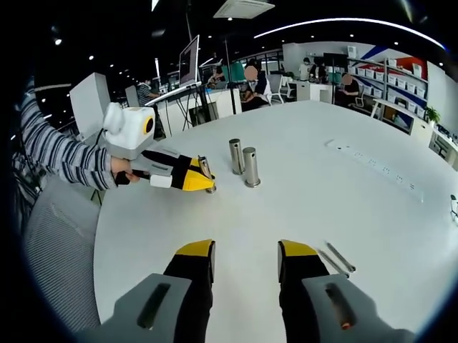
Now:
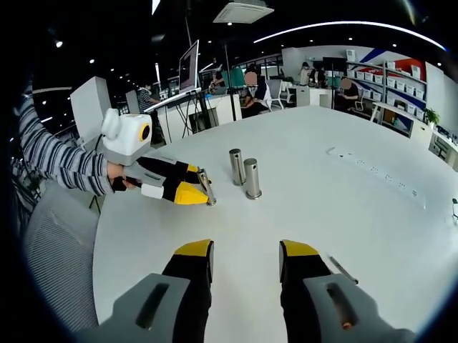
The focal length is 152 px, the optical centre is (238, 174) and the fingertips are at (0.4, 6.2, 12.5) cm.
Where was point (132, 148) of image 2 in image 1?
[136, 141]
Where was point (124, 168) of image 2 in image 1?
[130, 161]
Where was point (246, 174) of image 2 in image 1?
[245, 162]
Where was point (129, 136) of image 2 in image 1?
[133, 129]
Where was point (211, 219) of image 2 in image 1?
[212, 207]
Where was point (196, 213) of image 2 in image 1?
[198, 202]
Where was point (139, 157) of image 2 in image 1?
[143, 150]
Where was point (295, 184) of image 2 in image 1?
[294, 174]
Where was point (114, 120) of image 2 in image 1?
[117, 114]
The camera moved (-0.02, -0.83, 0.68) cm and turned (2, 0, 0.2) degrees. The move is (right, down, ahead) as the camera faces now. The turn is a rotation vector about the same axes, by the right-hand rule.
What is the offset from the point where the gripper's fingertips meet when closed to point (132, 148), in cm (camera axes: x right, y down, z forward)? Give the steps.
Match in image 1: (136, 141)
Lens distortion: too large to triangulate
Depth ~ 16.5 cm
Right of the camera ~ -14.2 cm
Down from the camera ~ -3.6 cm
From the fingertips = (right, down, depth) - fingertips = (-14.2, -3.6, 16.5) - (0.4, 6.2, 12.5) = (-14.6, -9.8, 4.0) cm
Between the fingers? no
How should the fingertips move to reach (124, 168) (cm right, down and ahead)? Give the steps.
Match in image 1: (130, 161)
Lens distortion: too large to triangulate
Depth ~ 16.8 cm
Right of the camera ~ -15.9 cm
Down from the camera ~ -0.9 cm
From the fingertips = (right, down, depth) - fingertips = (-15.9, -0.9, 16.8) - (0.4, 6.2, 12.5) = (-16.3, -7.1, 4.3) cm
Between the fingers? no
